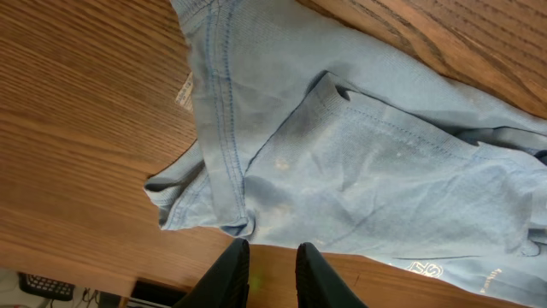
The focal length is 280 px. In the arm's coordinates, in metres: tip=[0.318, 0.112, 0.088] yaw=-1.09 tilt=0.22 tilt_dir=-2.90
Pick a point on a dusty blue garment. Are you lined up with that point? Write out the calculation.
Dusty blue garment: pixel (360, 157)
Spot straight below the gripper: (281, 119)
Gap right in the image ~ 0.048 m
Gap up in the image ~ -0.022 m
Image right, in the arm's axes = (cos(yaw), sin(yaw)) = (cos(-1.09), sin(-1.09)) = (0.462, -0.887)
Image up, in the arm's axes = (-sin(yaw), cos(yaw)) = (0.887, 0.462)
Move = gap right * image right + gap up * image up = 0.048 * (0.462, -0.887) + (-0.022) * (0.887, 0.462) = (0.003, -0.053) m
New position = tip + move = (0.318, 0.112) + (0.003, -0.053) = (0.321, 0.059) m
Distance to move = sqrt(0.003**2 + (-0.053)**2) = 0.053 m
Lined up (within 0.02 m)? 0.053 >= 0.02, so no
